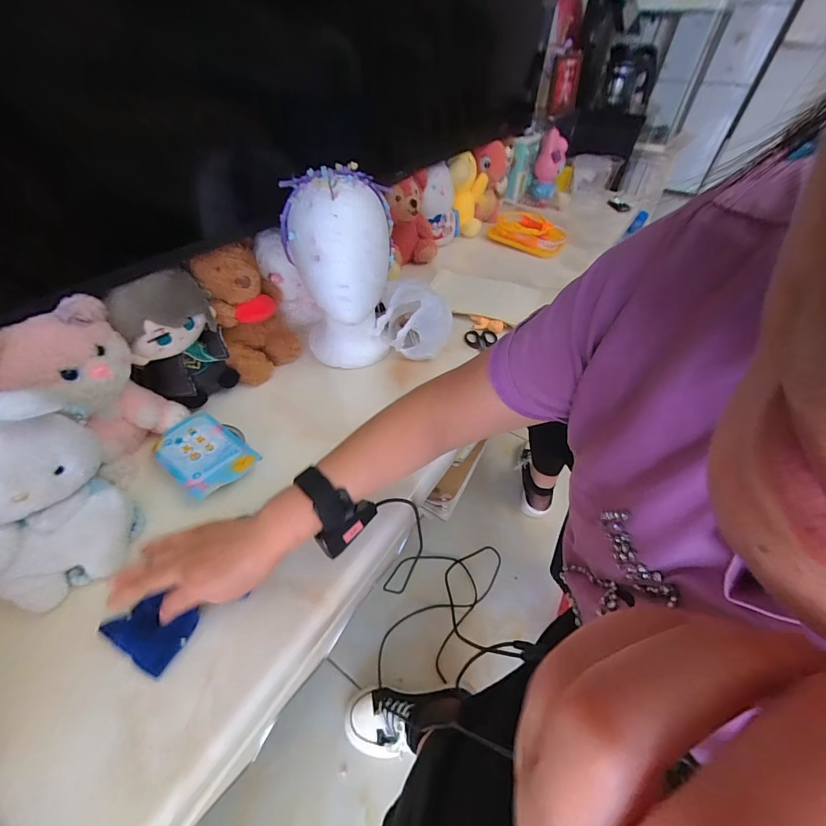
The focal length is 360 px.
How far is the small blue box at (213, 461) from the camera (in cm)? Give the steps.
Edge pixels: (176, 424), (232, 483)
Physical span ≈ 11.3 cm
Span in pixels = √((232 − 176)² + (483 − 424)²) = 81 px
Distance from the camera = focal length × physical span ÷ span in pixels = 360 × 11.3 ÷ 81 = 50.2 cm
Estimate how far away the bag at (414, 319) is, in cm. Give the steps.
Edge pixels: (385, 303), (446, 343)
Physical span ≈ 13.6 cm
Span in pixels = √((446 − 385)² + (343 − 303)²) = 73 px
Distance from the camera = focal length × physical span ÷ span in pixels = 360 × 13.6 ÷ 73 = 67.1 cm
